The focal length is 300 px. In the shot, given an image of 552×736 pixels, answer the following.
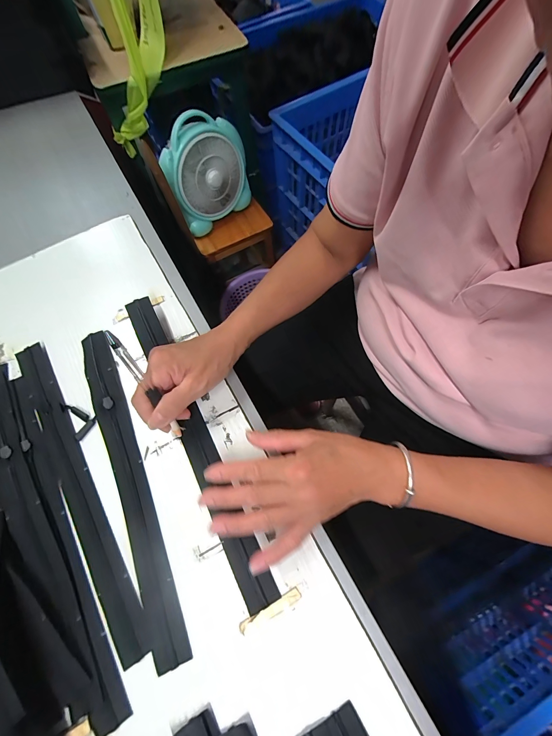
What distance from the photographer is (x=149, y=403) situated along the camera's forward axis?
291mm

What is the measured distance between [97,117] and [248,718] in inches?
37.84

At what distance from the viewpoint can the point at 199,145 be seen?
0.713 m

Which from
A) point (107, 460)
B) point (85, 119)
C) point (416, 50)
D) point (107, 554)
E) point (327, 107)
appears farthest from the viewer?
point (327, 107)

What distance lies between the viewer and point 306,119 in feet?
2.769

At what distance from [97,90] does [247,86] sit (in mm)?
659

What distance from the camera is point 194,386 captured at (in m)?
0.296

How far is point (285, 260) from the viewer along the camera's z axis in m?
0.397

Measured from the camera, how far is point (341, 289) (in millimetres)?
491

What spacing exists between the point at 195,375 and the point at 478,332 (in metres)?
0.262

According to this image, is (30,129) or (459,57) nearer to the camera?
(459,57)

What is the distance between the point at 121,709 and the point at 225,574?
122mm

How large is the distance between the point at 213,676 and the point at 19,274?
1.785ft

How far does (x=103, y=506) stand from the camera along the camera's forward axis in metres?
0.309

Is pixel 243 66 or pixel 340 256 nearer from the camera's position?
pixel 340 256

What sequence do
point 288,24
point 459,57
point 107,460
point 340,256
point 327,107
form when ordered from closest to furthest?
point 459,57
point 107,460
point 340,256
point 327,107
point 288,24

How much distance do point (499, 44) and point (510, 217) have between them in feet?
0.289

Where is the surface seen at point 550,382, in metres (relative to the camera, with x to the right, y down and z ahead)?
(0.200, 0.010, 0.221)

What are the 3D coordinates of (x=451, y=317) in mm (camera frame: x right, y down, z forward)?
(166, -48, 289)

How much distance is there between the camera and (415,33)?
187 mm

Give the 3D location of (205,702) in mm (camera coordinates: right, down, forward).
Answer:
(-57, 272, 249)

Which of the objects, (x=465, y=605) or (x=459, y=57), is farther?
(x=465, y=605)

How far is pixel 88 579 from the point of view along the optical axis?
0.286 metres
